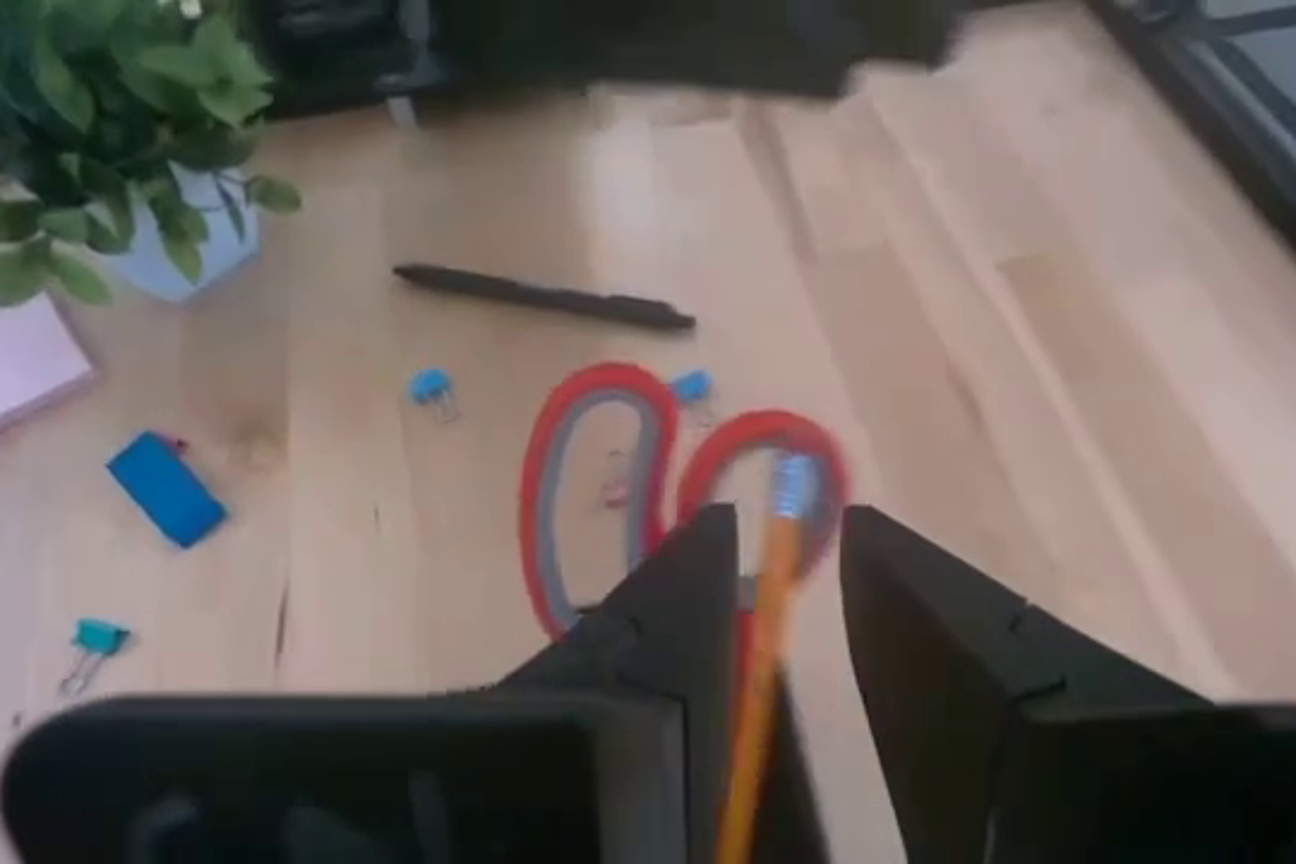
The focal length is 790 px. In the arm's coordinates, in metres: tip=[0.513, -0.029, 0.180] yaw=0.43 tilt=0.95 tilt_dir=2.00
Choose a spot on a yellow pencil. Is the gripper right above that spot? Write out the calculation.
Yellow pencil: pixel (793, 478)
Spot straight below the gripper: (745, 788)
Gap right in the image ≈ 0.007 m
Gap up in the image ≈ 0.039 m
Image right, in the arm's axes = (cos(yaw), sin(yaw)) = (cos(0.43), sin(0.43)) = (0.909, 0.417)
Image up, in the arm's axes = (-sin(yaw), cos(yaw)) = (-0.417, 0.909)
Move = gap right × image right + gap up × image up = 0.007 × (0.909, 0.417) + 0.039 × (-0.417, 0.909) = (-0.010, 0.038) m
Target = tip + move = (0.513, -0.029) + (-0.010, 0.038) = (0.503, 0.009) m
Distance to move = √((-0.010)² + 0.038²) = 0.039 m
Lined up (within 0.02 m)? 0.039 ≥ 0.02, so no
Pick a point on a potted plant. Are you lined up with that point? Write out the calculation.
Potted plant: pixel (109, 87)
Spot straight below the gripper: (745, 788)
Gap right in the image ≈ -0.225 m
Gap up in the image ≈ 0.209 m
Image right, in the arm's axes = (cos(yaw), sin(yaw)) = (cos(0.43), sin(0.43)) = (0.909, 0.417)
Image up, in the arm's axes = (-sin(yaw), cos(yaw)) = (-0.417, 0.909)
Move = gap right × image right + gap up × image up = -0.225 × (0.909, 0.417) + 0.209 × (-0.417, 0.909) = (-0.292, 0.096) m
Target = tip + move = (0.513, -0.029) + (-0.292, 0.096) = (0.221, 0.067) m
Distance to move = √((-0.292)² + 0.096²) = 0.307 m
Lined up (within 0.02 m)? 0.307 ≥ 0.02, so no
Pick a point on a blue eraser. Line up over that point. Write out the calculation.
Blue eraser: pixel (147, 469)
Spot straight below the gripper: (745, 788)
Gap right in the image ≈ -0.235 m
Gap up in the image ≈ 0.112 m
Image right, in the arm's axes = (cos(yaw), sin(yaw)) = (cos(0.43), sin(0.43)) = (0.909, 0.417)
Image up, in the arm's axes = (-sin(yaw), cos(yaw)) = (-0.417, 0.909)
Move = gap right × image right + gap up × image up = -0.235 × (0.909, 0.417) + 0.112 × (-0.417, 0.909) = (-0.260, 0.004) m
Target = tip + move = (0.513, -0.029) + (-0.260, 0.004) = (0.253, -0.025) m
Distance to move = √((-0.260)² + 0.004²) = 0.260 m
Lined up before the move (within 0.02 m)? 0.260 ≥ 0.02, so no
